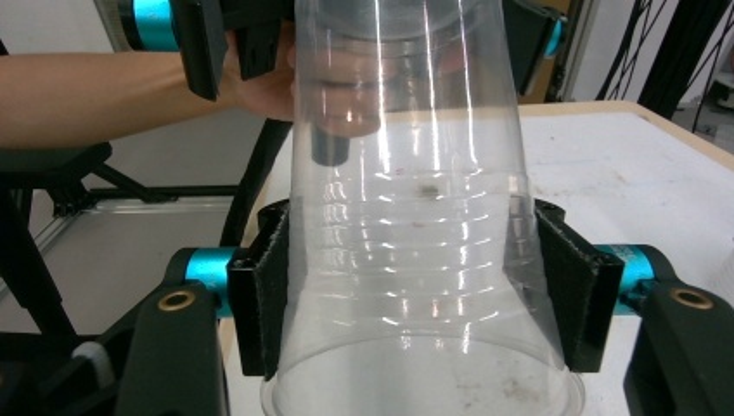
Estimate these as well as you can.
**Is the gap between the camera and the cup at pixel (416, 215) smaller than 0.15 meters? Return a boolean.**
True

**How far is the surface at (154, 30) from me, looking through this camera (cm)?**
About 12.5 centimeters.

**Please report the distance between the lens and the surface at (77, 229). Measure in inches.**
About 59.8 inches.

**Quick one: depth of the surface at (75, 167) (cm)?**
About 41.1 centimeters.

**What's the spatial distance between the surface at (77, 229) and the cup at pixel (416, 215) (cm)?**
About 186.9 centimeters.

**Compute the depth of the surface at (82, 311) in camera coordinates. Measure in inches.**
About 46.2 inches.

